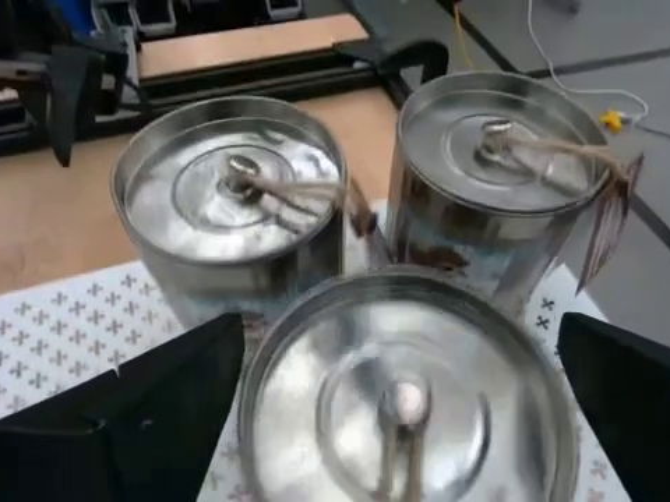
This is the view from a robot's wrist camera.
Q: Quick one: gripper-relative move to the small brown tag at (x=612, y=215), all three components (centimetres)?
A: right 8.5, up 0.9, forward 6.9
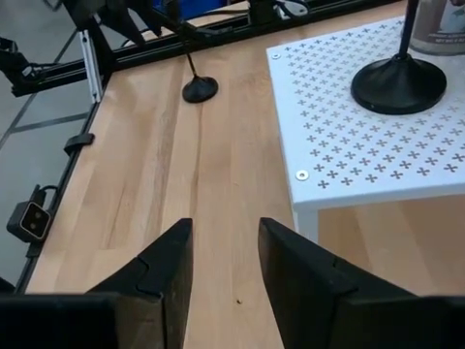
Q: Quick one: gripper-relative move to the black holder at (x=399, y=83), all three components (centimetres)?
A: right 15.3, up 3.7, forward 16.5
